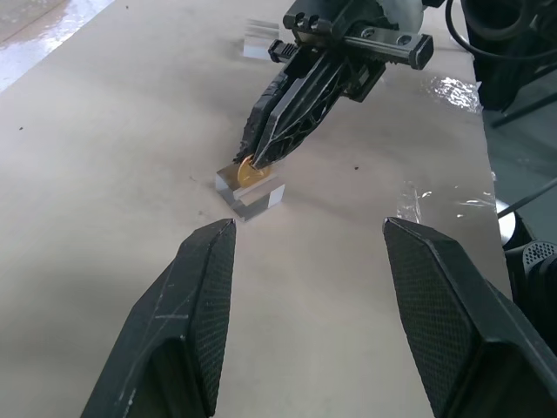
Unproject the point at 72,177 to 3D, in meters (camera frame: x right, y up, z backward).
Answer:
(-0.114, 0.018, -0.188)

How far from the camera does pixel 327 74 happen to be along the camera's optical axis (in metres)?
0.171

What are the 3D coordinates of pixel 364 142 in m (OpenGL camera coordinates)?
(0.059, 0.047, -0.241)

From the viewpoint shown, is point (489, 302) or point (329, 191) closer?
point (489, 302)

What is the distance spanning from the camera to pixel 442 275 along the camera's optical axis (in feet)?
0.224

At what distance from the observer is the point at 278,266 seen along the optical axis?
176 millimetres

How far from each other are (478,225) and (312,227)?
0.361ft

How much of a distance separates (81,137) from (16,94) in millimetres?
59

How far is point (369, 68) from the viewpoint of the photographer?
183mm

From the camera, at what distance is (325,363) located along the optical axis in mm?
149

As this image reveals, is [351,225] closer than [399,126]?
Yes

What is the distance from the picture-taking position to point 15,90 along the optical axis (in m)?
0.219

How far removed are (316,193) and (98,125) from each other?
141 millimetres

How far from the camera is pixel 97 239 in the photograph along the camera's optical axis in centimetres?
16.9

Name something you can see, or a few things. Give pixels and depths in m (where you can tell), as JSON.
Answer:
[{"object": "gold coin", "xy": [250, 171], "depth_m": 0.192}, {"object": "small clear holder", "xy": [251, 189]}]

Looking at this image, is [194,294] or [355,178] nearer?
[194,294]

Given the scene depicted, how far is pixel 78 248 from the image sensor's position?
16.5 centimetres

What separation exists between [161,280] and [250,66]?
0.241 metres
